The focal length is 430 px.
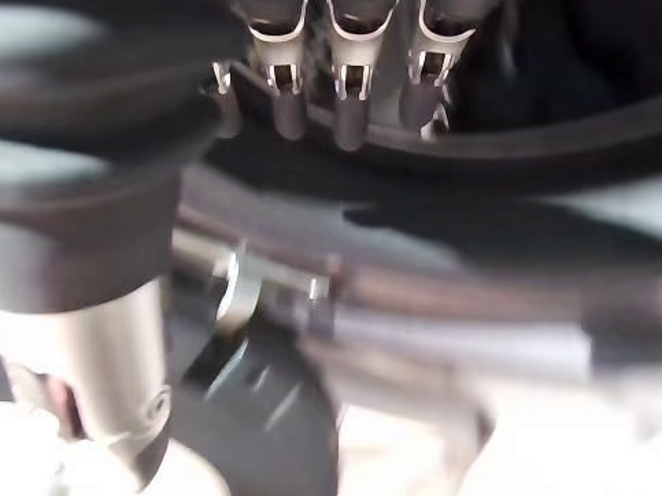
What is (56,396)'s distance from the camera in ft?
0.240

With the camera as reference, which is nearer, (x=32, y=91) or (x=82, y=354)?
(x=32, y=91)

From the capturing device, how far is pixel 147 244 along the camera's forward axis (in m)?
0.066

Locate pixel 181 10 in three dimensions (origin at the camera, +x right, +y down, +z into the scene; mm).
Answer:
(-18, -28, 49)

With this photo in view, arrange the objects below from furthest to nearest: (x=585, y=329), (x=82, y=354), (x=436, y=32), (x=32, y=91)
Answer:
(x=585, y=329) → (x=436, y=32) → (x=82, y=354) → (x=32, y=91)

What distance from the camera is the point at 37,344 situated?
0.067 meters

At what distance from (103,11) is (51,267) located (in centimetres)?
3.5

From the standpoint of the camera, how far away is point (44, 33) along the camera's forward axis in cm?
4.0

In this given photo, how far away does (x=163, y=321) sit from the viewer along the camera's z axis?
0.265 feet

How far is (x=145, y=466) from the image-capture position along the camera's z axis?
0.301 feet

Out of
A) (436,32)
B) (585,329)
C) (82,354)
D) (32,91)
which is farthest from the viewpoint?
(585,329)

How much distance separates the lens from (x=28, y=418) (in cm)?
7.7

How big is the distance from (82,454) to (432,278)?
0.523ft

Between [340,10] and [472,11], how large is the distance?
2.9cm

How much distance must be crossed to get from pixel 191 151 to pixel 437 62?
0.088 metres

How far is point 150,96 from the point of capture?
0.173 ft

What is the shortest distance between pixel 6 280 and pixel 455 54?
0.382ft

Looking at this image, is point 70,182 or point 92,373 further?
point 92,373

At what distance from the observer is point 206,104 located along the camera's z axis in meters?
0.062

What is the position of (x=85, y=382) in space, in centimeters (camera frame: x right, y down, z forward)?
(-4.3, 2.4, 7.3)

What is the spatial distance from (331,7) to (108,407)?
0.100 meters

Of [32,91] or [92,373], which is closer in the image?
[32,91]

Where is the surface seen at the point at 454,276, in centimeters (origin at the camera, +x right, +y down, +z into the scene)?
(5.6, 1.3, 20.5)
